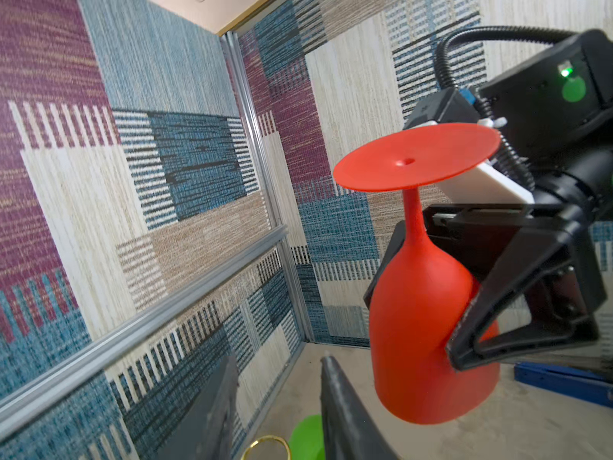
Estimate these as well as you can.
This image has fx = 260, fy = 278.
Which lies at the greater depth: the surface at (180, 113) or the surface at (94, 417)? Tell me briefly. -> The surface at (180, 113), I'd say.
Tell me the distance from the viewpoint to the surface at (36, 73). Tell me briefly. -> Estimated at 12.6 inches.
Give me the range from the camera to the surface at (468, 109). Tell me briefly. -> Depth: 6.7 inches.
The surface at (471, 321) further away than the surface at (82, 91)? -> no
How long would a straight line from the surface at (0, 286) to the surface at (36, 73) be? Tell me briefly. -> About 11.0 inches.
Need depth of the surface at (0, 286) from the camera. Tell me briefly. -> Around 11.1 inches.
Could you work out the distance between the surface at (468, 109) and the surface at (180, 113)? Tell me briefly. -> My estimate is 22.5 inches.
